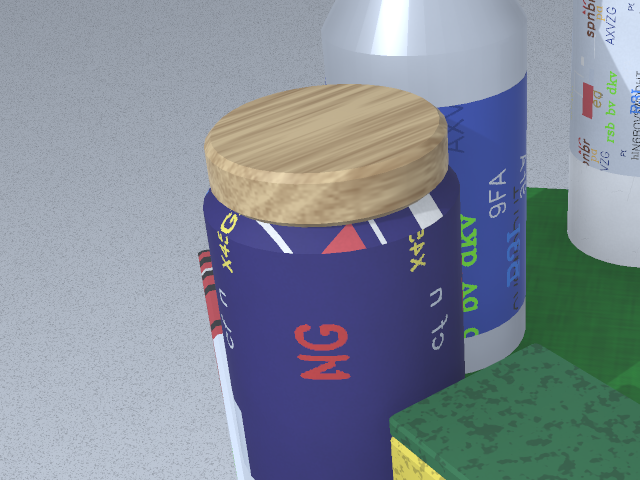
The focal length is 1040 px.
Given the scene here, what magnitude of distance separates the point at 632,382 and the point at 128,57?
2.615 m

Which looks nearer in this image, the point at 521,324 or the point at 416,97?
the point at 416,97

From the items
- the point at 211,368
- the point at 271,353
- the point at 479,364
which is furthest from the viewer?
the point at 211,368

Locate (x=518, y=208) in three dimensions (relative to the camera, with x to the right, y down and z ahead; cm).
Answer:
(6.7, -1.1, 35.0)

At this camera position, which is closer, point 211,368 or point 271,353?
point 271,353

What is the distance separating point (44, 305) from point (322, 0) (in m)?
1.740

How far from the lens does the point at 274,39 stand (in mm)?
2856

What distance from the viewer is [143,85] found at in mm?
2617

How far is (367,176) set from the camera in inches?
10.01

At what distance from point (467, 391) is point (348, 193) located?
0.236ft

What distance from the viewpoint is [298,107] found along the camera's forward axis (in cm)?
29.4

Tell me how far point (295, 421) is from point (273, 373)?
1.6cm

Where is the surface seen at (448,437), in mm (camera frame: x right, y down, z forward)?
(34, 52, 272)

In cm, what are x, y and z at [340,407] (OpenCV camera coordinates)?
(0.6, 4.5, 28.2)

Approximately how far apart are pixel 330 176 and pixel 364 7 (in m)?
0.085

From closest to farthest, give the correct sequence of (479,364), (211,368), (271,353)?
(271,353), (479,364), (211,368)

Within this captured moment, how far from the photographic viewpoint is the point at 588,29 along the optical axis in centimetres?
38.7

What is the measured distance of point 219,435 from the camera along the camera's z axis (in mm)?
1365

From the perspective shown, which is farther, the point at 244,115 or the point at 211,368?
the point at 211,368

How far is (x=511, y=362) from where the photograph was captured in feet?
0.980

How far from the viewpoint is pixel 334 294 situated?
265 millimetres

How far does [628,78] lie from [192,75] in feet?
7.674

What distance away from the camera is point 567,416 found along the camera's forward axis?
275mm
